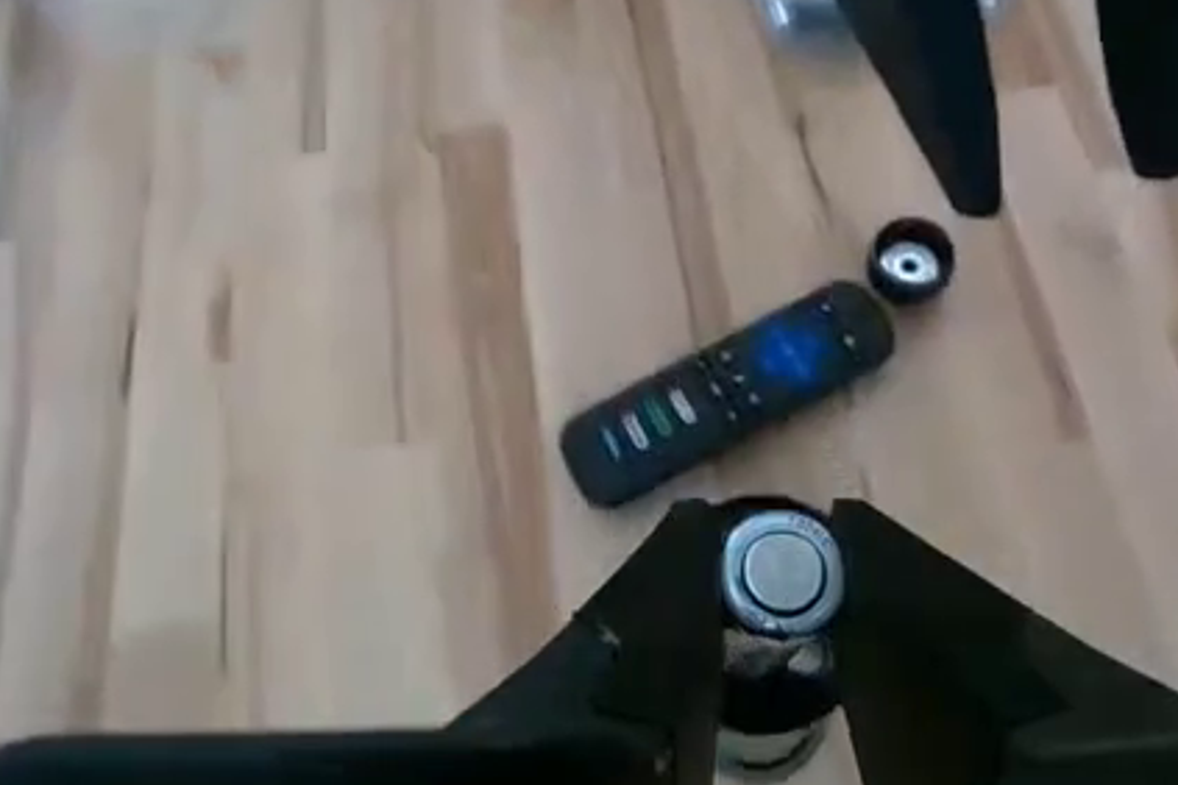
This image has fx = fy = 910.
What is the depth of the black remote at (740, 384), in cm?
36.0
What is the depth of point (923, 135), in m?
0.13
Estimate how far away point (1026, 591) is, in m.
0.33
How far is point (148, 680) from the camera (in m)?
0.34
